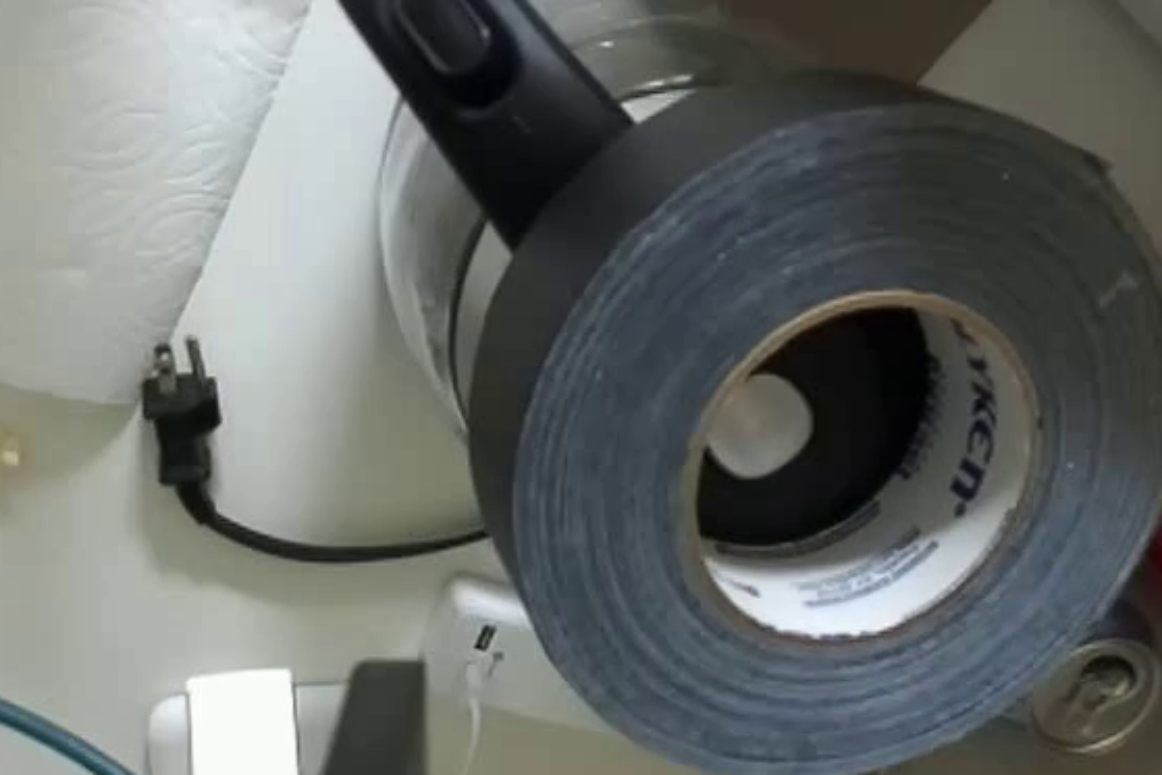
**Question:** Looking at this image, is the tape narrow enough for a gripper whose fingers open to 10 cm?
**Answer:** Nope

**Question:** Which direction must the tape be moved, horizontally, to be centred in the photograph?
**Answer:** Left

